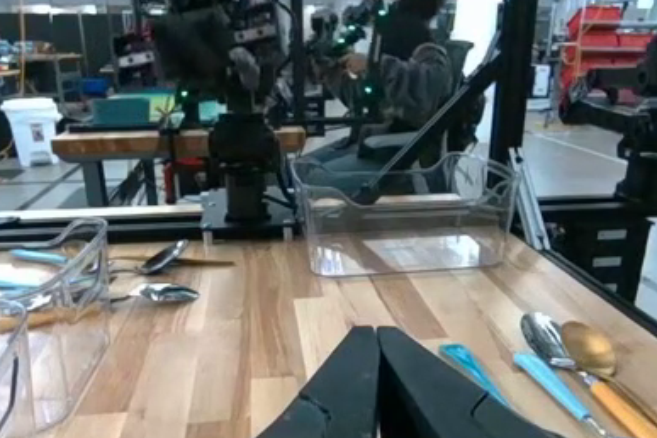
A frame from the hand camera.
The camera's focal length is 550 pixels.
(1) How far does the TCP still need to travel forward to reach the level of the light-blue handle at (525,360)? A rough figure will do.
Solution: Around 0.29 m.
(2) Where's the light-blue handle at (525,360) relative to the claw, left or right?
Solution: Right.
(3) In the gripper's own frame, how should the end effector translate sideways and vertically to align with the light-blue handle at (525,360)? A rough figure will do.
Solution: 0.15 m right; 0.18 m down.
